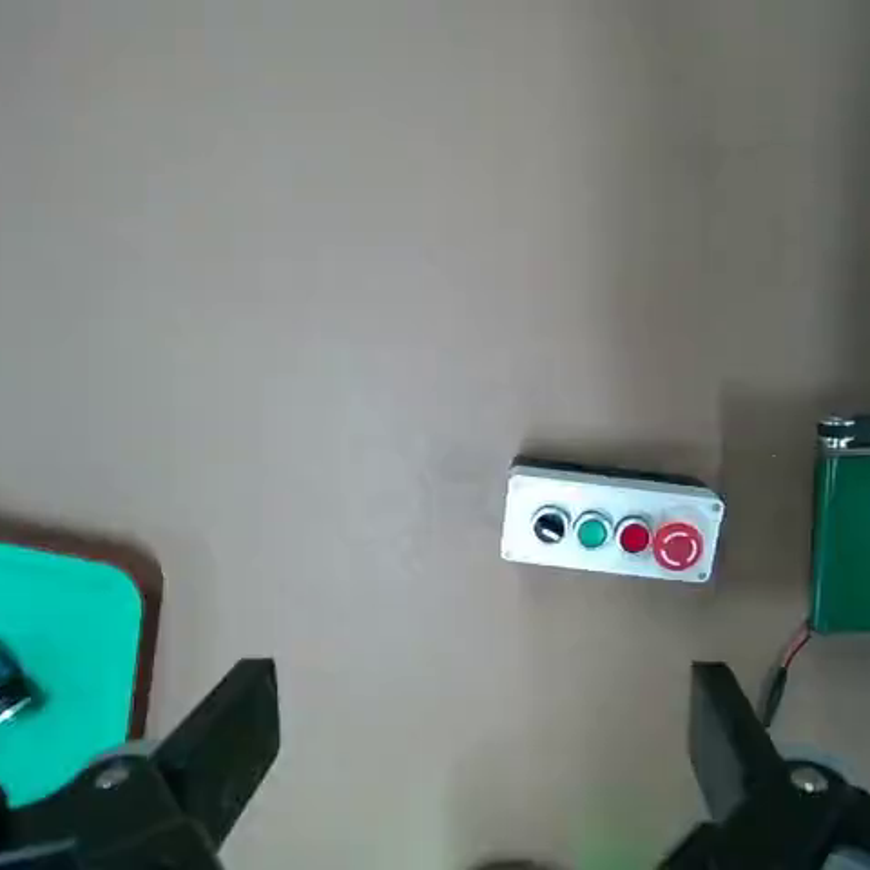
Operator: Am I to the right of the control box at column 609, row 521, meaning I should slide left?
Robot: No
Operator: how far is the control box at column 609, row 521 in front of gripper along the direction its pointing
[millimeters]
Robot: 395 mm
